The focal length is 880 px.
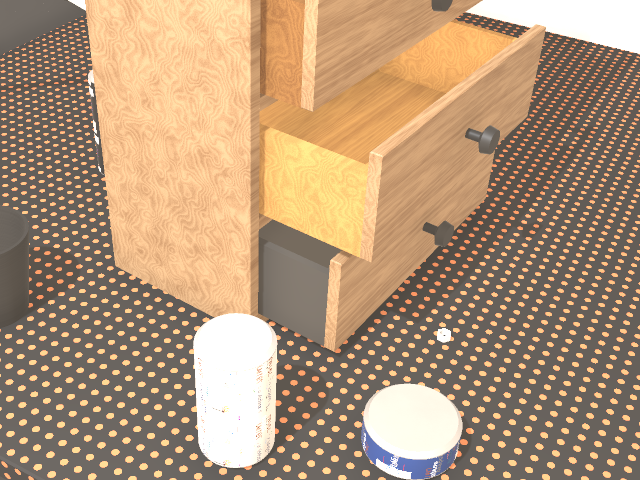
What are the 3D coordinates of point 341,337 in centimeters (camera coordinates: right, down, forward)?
(2.1, 9.3, 84.2)

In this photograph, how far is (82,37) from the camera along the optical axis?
141.9 cm

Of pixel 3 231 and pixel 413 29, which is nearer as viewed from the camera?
pixel 413 29

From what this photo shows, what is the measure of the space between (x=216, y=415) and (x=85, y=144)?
0.569 meters

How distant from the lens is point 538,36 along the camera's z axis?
0.909 metres

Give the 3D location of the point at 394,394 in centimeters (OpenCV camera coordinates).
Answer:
(6.5, 13.6, 77.1)

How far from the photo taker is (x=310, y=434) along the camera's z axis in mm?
775

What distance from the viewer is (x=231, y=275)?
84.4cm

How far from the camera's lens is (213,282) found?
86.5 centimetres

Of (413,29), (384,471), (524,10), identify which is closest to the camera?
(384,471)

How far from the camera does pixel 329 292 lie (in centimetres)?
80.4

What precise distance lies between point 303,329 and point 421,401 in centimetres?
14.7

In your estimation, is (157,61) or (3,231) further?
(3,231)

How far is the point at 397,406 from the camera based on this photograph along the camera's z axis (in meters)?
0.760

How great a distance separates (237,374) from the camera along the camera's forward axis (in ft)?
2.204

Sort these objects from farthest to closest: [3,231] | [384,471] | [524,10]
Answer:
1. [524,10]
2. [3,231]
3. [384,471]

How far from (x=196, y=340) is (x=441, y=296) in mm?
335

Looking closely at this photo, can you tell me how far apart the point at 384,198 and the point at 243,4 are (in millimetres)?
192

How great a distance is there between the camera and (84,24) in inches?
57.50

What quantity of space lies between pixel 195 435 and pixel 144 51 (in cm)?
33.7

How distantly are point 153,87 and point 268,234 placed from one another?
260mm

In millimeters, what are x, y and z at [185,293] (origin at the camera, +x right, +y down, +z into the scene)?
(-138, 55, 902)

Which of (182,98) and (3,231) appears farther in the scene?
(3,231)
